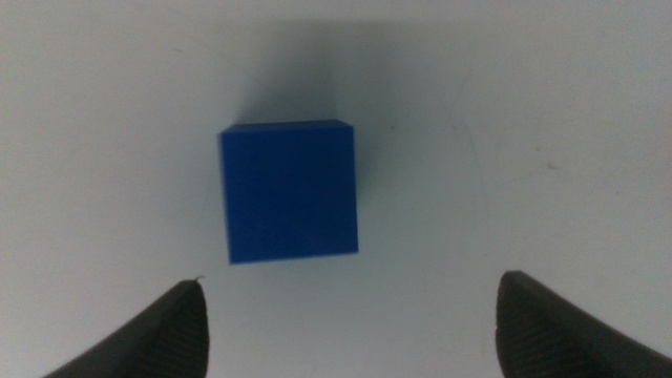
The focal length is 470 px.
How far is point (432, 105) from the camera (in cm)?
23.2
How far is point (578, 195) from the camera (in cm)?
25.1
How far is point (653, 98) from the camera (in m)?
0.25
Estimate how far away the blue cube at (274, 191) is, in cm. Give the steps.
True size ~ 4.9 cm
Opposite edges: (224, 195), (355, 186)
Size in the image = sqrt((355 - 224)**2 + (195 - 186)**2) = 131 px
Distance from the camera = focal length * true size / size in the image = 470 * 4.9 / 131 = 17.6 cm
